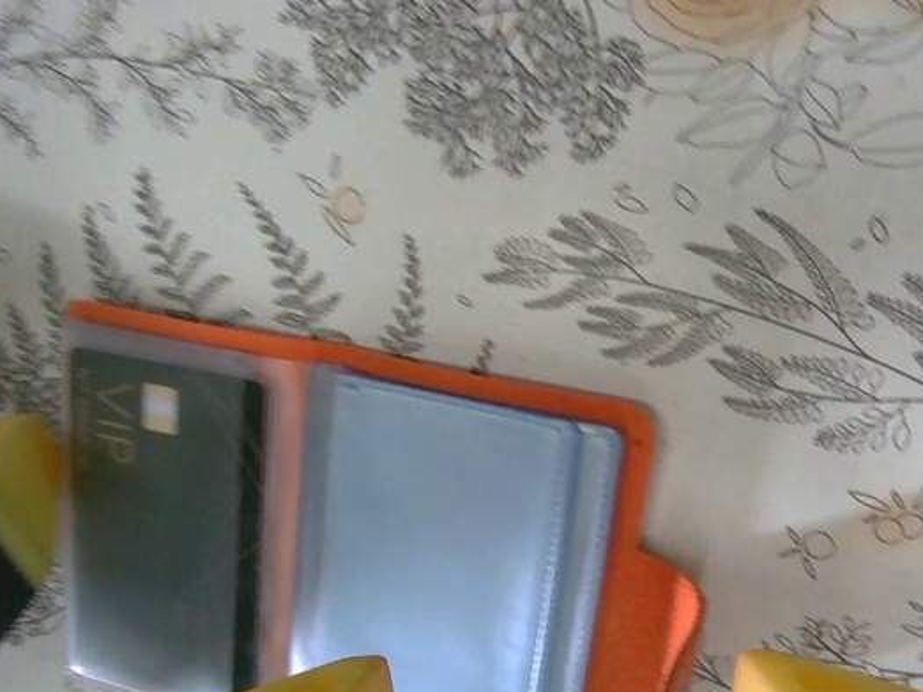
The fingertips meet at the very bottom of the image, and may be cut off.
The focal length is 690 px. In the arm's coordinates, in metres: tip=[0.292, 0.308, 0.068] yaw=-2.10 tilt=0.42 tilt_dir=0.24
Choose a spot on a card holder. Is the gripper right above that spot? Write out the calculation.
Card holder: at (633, 627)
Where the gripper would land: (632, 567)
Offset right in the image ≈ 0.000 m
Offset up in the image ≈ -0.014 m
Image right, in the arm's axes = (cos(yaw), sin(yaw)) = (cos(-2.10), sin(-2.10)) = (-0.505, -0.863)
Image up, in the arm's axes = (-sin(yaw), cos(yaw)) = (0.863, -0.505)
Move = offset right * image right + offset up * image up = 0.000 * (-0.505, -0.863) + (-0.014) * (0.863, -0.505) = (-0.012, 0.007) m
Goal = tip + move = (0.292, 0.308) + (-0.012, 0.007) = (0.280, 0.315) m
Distance to move = sqrt((-0.012)^2 + 0.007^2) = 0.014 m
Lined up (within 0.02 m)? 0.014 < 0.02, so yes
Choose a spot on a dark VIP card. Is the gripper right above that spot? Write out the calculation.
Dark VIP card: at (167, 438)
Where the gripper would land: (632, 567)
Offset right in the image ≈ -0.109 m
Offset up in the image ≈ 0.023 m
Image right, in the arm's axes = (cos(yaw), sin(yaw)) = (cos(-2.10), sin(-2.10)) = (-0.505, -0.863)
Image up, in the arm's axes = (-sin(yaw), cos(yaw)) = (0.863, -0.505)
Move = offset right * image right + offset up * image up = -0.109 * (-0.505, -0.863) + 0.023 * (0.863, -0.505) = (0.075, 0.082) m
Goal = tip + move = (0.292, 0.308) + (0.075, 0.082) = (0.367, 0.390) m
Distance to move = sqrt(0.075^2 + 0.082^2) = 0.111 m
Lined up (within 0.02 m)? 0.111 >= 0.02, so no
